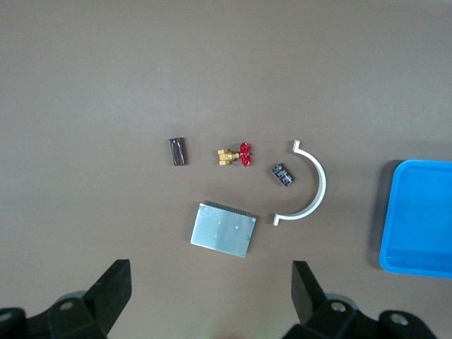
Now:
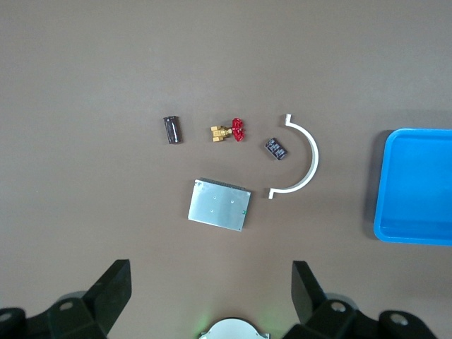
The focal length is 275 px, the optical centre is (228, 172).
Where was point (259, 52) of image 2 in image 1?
[269, 77]
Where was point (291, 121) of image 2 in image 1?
[299, 148]
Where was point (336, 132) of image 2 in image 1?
[344, 160]
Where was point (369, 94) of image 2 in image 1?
[379, 123]
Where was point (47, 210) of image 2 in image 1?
[44, 228]
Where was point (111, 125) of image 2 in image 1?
[115, 143]
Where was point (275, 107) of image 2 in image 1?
[284, 133]
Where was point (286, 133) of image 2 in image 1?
[294, 159]
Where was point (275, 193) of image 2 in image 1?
[280, 220]
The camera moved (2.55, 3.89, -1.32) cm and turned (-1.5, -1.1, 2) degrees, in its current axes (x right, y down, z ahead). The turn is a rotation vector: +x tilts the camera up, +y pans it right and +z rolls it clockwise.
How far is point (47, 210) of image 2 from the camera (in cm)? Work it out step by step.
Match in image 1: (44, 228)
Lens distortion: small
Corrected for the turn = (44, 228) rotated by (1.5, 1.1, -2) degrees = (54, 226)
Shift in y = 226 - 210 = 16 px
Pixels from centre = 226 - 172 = 54 px
Depth = (focal length * move down - pixels from centre * move ahead) / shift = (275 * 3.89 - 54 * (-1.32)) / 16 = (1069.75 - (-71.28)) / 16 = 1141.03 / 16 = 71.3 cm
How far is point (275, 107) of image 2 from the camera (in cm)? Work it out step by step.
Match in image 1: (284, 133)
Lens distortion: small
Corrected for the turn = (284, 133) rotated by (1.5, 1.1, -2) degrees = (288, 123)
Shift in y = 123 - 107 = 16 px
Pixels from centre = 123 - 172 = -49 px
Depth = (focal length * move down - pixels from centre * move ahead) / shift = (275 * 3.89 - (-49) * (-1.32)) / 16 = (1069.75 - 64.68) / 16 = 1005.07 / 16 = 62.8 cm
